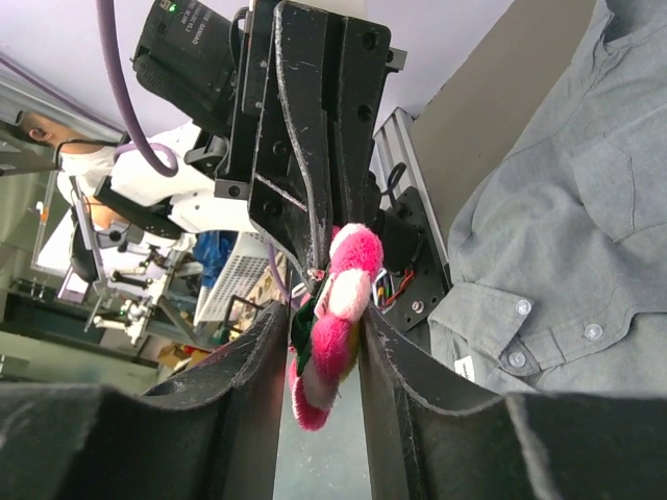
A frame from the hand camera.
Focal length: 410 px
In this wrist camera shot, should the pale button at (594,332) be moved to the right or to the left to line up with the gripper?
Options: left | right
left
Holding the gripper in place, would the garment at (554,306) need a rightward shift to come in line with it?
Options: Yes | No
No
